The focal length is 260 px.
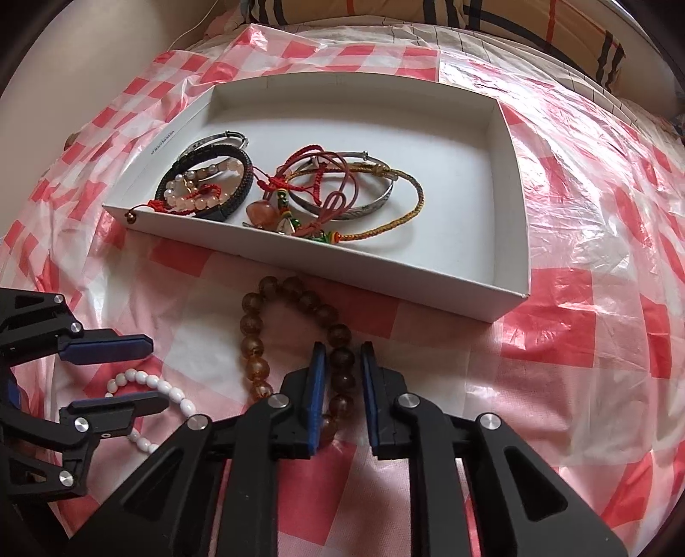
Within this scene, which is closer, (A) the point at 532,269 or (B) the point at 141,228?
(A) the point at 532,269

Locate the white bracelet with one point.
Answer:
(145, 381)

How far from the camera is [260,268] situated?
0.460 ft

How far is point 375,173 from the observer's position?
0.15m

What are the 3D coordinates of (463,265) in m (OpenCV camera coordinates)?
(0.064, -0.012, 0.132)

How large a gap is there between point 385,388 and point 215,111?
0.32 metres

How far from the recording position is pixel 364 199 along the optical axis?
154 millimetres

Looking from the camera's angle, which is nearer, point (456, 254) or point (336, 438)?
point (336, 438)

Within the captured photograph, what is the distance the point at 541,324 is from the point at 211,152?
244mm

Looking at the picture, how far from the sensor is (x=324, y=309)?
125mm

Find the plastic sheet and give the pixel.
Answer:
(600, 214)

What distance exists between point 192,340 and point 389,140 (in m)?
0.19

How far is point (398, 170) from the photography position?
14.7 cm

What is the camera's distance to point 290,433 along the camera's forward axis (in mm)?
68

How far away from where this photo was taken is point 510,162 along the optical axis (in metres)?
0.13

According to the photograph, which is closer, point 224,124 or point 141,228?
point 141,228

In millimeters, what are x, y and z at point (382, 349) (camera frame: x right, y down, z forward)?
(18, 28, 118)

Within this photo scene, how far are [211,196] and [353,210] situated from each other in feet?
0.34

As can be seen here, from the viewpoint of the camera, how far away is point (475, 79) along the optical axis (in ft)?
0.82
